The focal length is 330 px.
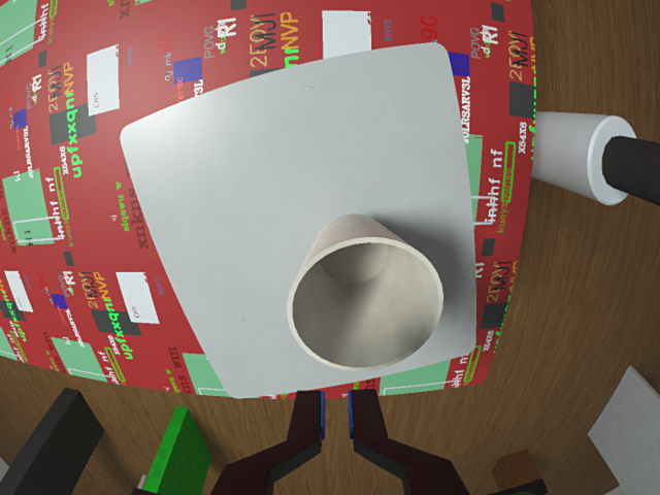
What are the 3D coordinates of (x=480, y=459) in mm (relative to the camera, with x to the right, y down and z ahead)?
(950, 1342, 1605)

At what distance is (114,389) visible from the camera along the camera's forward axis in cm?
131.2

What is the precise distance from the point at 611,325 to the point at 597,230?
65.2cm

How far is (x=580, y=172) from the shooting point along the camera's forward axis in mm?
240

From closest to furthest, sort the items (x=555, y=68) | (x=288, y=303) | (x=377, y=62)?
(x=288, y=303) → (x=377, y=62) → (x=555, y=68)

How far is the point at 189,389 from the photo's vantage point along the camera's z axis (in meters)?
0.328

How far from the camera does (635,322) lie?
1273 millimetres

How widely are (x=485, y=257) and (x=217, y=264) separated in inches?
9.45

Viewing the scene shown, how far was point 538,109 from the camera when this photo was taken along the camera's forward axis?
0.889 metres

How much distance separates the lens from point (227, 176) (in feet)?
0.799

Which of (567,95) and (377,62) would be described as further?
(567,95)

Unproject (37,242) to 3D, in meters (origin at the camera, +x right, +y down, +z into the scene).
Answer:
(-0.323, -0.005, 0.257)

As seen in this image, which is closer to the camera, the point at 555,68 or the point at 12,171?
the point at 12,171

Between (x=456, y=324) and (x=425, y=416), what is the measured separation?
135.7 cm

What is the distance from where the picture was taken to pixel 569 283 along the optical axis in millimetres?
1143

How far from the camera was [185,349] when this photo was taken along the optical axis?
0.305 m

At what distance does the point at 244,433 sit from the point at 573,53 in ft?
7.184
